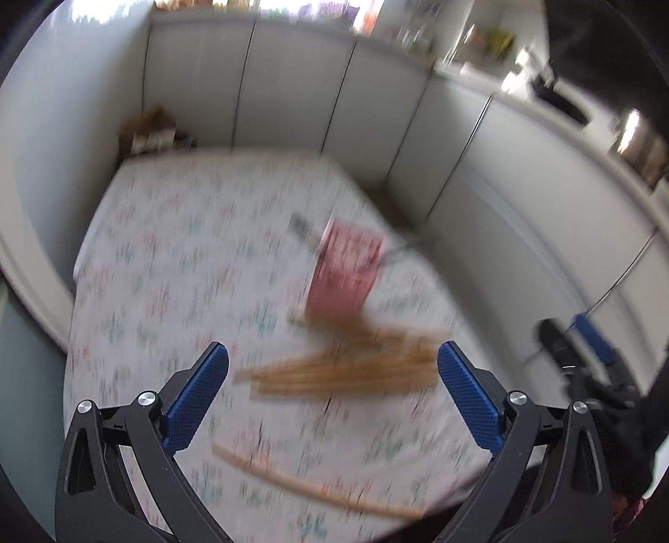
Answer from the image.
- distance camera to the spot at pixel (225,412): 22.0cm
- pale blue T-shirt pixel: Not in frame
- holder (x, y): (345,267)
